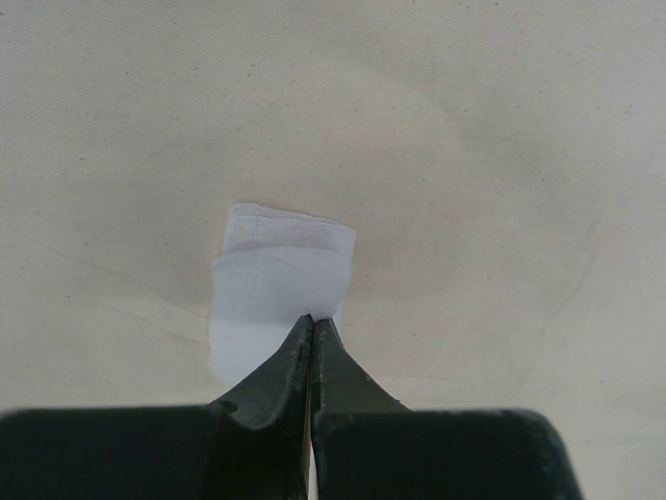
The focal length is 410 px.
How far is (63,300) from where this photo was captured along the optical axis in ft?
0.484

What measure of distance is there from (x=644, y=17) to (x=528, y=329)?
0.121 m

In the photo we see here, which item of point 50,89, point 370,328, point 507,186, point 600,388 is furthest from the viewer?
point 600,388

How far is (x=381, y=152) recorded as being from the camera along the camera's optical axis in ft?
0.436

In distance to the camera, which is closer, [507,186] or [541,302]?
[507,186]

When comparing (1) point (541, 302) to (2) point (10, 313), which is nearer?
(2) point (10, 313)

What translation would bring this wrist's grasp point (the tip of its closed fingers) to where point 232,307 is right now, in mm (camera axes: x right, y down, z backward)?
(-33, -3, -9)

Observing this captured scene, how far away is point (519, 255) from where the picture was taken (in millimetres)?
159

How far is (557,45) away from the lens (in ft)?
0.401

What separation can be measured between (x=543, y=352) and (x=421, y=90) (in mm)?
135

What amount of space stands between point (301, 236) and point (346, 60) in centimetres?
5.9

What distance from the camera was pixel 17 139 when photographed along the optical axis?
119mm

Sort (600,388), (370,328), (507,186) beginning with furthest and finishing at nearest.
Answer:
(600,388) → (370,328) → (507,186)

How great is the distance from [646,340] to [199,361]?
20.7cm

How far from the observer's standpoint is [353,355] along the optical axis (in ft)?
0.579

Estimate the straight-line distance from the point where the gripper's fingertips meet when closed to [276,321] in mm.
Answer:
21

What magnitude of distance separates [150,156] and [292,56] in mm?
54

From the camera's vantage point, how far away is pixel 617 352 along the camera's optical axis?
19.4 cm

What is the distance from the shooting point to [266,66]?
11.7cm

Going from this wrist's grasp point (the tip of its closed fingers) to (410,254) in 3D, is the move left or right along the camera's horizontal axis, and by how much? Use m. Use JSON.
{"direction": "right", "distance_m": 0.035}

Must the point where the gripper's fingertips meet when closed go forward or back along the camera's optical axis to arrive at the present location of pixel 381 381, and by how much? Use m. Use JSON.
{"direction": "forward", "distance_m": 0.038}

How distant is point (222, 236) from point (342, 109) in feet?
0.195

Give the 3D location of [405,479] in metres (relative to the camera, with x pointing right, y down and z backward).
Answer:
(0.005, 0.017, -0.030)

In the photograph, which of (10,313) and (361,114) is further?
(10,313)

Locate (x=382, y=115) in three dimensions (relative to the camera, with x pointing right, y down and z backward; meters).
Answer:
(0.013, -0.043, -0.127)

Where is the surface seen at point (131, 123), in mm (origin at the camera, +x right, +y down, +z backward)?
(-62, -39, -120)

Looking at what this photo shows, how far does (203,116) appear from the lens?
121mm
